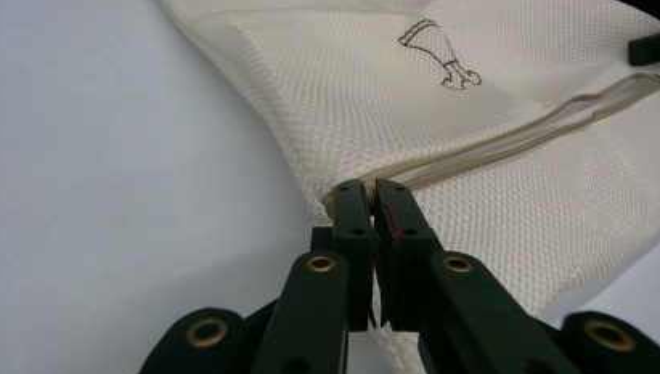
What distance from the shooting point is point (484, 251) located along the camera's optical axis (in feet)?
0.58

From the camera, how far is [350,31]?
0.26 metres

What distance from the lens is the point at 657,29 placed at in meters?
0.32

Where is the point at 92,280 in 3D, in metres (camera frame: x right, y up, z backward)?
(-0.100, -0.039, -0.146)

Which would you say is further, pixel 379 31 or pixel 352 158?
pixel 379 31

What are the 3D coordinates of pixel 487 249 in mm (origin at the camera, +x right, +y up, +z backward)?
(81, -32, -178)

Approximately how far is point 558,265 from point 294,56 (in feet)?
0.65

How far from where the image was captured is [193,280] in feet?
0.51

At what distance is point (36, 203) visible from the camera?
162 mm

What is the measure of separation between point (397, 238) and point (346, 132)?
0.11 meters

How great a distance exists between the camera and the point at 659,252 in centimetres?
23.1

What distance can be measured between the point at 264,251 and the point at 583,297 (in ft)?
0.60

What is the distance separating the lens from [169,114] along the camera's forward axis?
0.690 ft

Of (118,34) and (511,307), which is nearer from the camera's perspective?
(511,307)

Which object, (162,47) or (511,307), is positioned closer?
(511,307)

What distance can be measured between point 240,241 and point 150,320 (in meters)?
0.05

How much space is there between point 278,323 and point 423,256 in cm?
3.7

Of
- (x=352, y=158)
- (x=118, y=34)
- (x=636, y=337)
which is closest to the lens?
(x=636, y=337)

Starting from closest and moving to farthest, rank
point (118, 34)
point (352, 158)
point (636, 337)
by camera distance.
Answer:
point (636, 337)
point (352, 158)
point (118, 34)

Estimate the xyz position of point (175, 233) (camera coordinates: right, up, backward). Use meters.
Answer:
(-0.074, -0.022, -0.166)

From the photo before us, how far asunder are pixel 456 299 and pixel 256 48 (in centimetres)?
19.3

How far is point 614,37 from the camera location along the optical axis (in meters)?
0.32

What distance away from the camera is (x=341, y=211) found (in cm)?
9.2
